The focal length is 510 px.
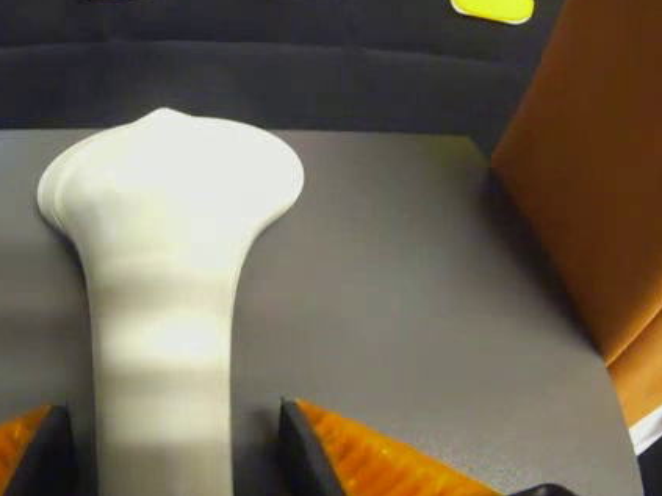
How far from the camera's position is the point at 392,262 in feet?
0.737

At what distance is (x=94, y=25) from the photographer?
519 millimetres

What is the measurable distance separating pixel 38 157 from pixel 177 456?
184mm

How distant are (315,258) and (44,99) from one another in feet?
1.824

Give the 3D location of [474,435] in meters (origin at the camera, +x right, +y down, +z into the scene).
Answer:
(0.058, 0.079, 0.176)

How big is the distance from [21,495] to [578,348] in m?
0.220

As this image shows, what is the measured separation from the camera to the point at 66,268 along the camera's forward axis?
0.183m

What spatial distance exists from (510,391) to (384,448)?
8.6 cm

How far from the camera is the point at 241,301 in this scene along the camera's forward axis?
19.7 centimetres

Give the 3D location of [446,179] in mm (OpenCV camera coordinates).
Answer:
(65, -41, 276)

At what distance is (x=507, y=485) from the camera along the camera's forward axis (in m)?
0.166

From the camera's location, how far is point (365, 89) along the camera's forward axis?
71.9 cm

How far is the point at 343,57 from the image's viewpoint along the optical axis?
0.667 meters

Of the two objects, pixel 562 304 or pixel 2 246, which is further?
pixel 562 304

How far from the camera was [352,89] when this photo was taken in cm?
71.4

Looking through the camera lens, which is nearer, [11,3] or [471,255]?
[471,255]

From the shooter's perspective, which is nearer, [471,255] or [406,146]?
[471,255]
